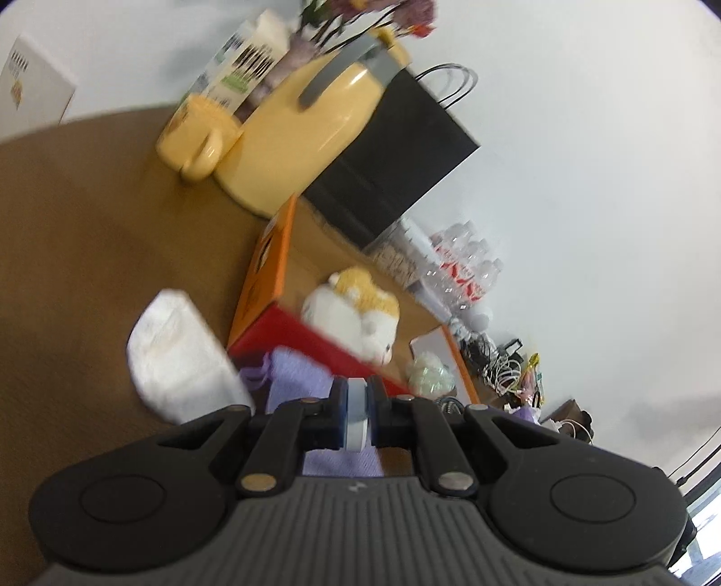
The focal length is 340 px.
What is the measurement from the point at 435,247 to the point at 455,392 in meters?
0.362

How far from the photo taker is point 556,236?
0.751 metres

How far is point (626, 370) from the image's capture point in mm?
1057

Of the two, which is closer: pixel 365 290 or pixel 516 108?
pixel 365 290

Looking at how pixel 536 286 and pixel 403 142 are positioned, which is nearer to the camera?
pixel 403 142

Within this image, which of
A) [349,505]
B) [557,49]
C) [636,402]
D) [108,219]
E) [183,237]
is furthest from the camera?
[636,402]

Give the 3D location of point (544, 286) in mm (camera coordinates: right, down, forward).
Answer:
(513, -40, 829)

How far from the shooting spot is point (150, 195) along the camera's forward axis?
11.37 inches

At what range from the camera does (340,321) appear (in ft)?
1.136

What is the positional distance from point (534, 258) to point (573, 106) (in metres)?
0.408

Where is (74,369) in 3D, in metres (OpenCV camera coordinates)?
(-0.164, 0.039, 0.139)

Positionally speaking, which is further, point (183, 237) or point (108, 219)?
point (183, 237)

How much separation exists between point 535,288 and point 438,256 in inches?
14.33

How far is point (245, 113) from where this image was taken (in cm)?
47.4

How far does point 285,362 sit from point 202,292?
0.112 metres

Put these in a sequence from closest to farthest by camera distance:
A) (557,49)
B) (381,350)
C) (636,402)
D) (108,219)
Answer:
(108,219) → (381,350) → (557,49) → (636,402)

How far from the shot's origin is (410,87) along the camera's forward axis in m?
0.492

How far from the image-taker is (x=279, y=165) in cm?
41.5

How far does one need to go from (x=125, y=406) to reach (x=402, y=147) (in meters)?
0.551

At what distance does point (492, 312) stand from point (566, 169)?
413 mm

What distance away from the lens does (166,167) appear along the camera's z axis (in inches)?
13.34

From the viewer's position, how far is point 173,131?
331mm

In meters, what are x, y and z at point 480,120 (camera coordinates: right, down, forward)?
(0.258, -0.384, 0.606)
